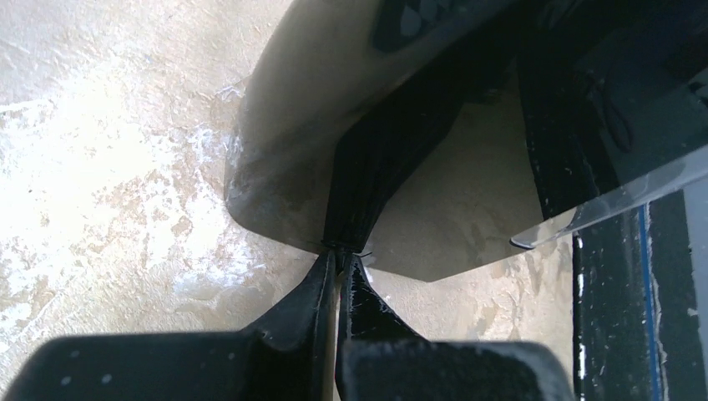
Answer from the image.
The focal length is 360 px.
In this image, the depth of pixel (239, 225) is roughly 14.3 centimeters.
In the real scene, pixel (239, 225) and pixel (283, 229) are separated by 1.9 centimeters, point to point.
The image puts pixel (283, 229) at a depth of 13.9 centimeters.
